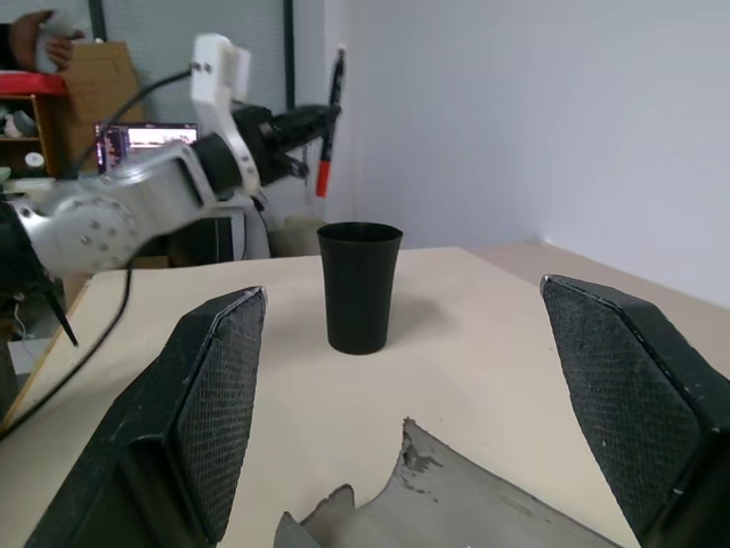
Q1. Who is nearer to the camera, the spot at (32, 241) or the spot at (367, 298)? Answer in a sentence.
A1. It looks like the spot at (32, 241) is nearer.

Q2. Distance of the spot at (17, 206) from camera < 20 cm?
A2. No

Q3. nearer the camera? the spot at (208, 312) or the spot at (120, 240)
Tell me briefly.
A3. The spot at (208, 312), it seems.

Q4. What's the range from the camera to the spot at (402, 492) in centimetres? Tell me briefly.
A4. Roughly 26.2 cm from the viewpoint.

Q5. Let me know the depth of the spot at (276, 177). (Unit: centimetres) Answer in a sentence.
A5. It's roughly 36.8 cm from the lens.

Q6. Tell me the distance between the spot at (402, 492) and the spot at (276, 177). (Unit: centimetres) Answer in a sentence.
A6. They're about 25.1 cm apart.

